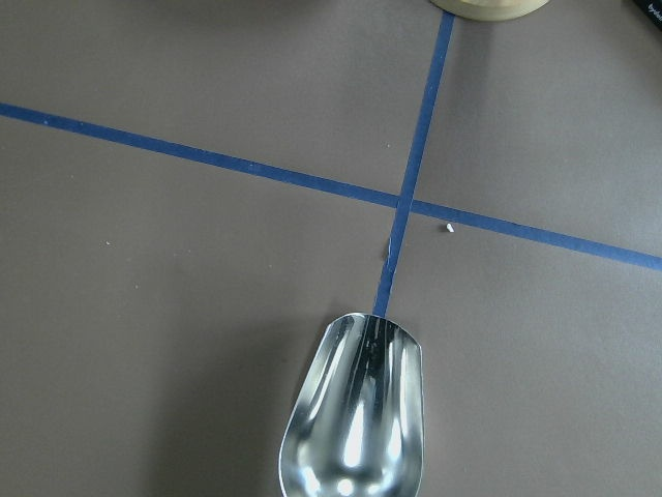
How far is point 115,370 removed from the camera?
14.17 inches

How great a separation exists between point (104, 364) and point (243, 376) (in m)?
0.10

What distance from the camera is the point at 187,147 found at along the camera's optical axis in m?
0.37

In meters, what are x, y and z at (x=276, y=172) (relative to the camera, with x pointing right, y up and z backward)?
(-0.043, 0.058, -0.372)

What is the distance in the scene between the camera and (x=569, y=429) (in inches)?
14.22

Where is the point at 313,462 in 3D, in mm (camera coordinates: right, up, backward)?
(-13, -147, -327)

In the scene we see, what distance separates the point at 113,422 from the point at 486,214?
324mm

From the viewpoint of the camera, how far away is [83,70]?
376 millimetres

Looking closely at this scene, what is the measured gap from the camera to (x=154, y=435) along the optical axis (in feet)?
1.17

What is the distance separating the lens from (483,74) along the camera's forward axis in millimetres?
380

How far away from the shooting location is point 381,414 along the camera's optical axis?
33.8 cm

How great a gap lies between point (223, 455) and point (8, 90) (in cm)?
32.8

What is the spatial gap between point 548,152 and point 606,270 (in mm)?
102

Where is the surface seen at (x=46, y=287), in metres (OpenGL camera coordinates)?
(-0.218, -0.031, -0.363)

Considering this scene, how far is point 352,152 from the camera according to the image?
0.37 metres

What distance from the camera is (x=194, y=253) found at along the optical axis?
0.37 m

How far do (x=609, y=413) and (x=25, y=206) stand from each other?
0.47 meters

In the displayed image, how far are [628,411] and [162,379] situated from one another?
35.4 cm
